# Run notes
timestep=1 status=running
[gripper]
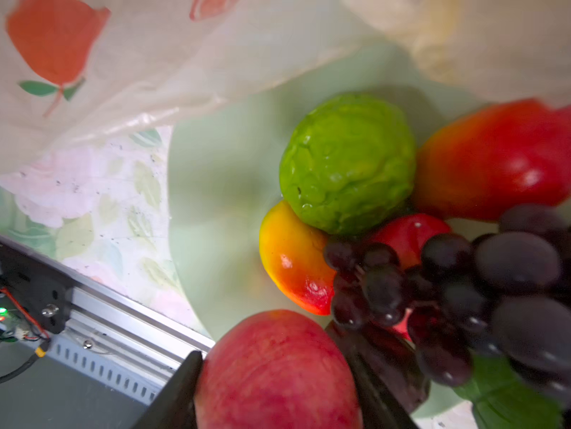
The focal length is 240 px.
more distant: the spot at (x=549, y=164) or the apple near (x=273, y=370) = The spot at (x=549, y=164)
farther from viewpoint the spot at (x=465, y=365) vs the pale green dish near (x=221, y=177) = The pale green dish near (x=221, y=177)
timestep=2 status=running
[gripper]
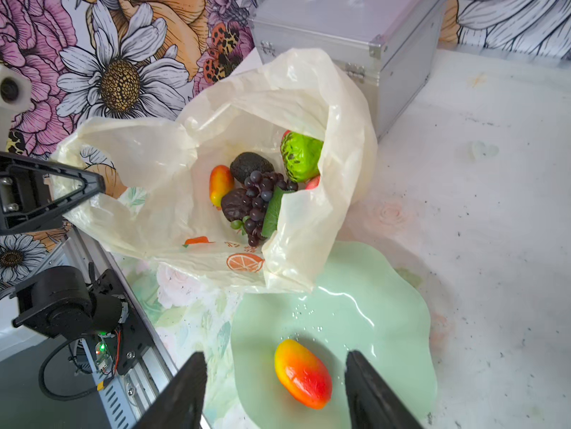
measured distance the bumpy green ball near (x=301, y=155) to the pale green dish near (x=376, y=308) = 20.9 cm
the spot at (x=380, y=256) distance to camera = 28.7 cm
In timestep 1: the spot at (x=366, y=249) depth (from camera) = 11.9 cm
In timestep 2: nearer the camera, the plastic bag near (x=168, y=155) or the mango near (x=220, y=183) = The plastic bag
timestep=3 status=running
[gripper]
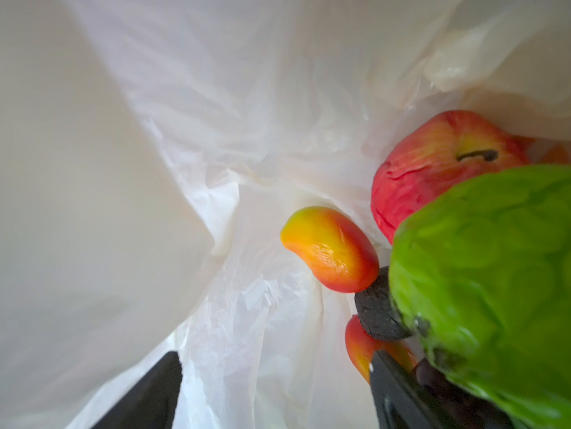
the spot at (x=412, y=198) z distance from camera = 12.6 cm
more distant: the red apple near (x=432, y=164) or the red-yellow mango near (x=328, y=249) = The red-yellow mango
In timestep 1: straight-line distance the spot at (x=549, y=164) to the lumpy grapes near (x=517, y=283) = 5.1 cm
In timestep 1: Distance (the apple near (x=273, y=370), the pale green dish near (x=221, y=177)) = 9.9 cm
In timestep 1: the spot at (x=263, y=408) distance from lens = 6.4 cm
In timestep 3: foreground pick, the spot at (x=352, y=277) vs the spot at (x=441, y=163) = The spot at (x=441, y=163)
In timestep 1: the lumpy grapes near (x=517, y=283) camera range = 7.3 cm
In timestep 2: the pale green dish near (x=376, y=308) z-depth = 29.7 cm
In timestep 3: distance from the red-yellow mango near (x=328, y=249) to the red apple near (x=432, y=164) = 9.3 cm
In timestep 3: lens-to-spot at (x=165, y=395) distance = 7.4 cm
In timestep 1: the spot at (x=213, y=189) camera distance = 13.7 cm
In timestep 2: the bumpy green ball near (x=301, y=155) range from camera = 33.6 cm
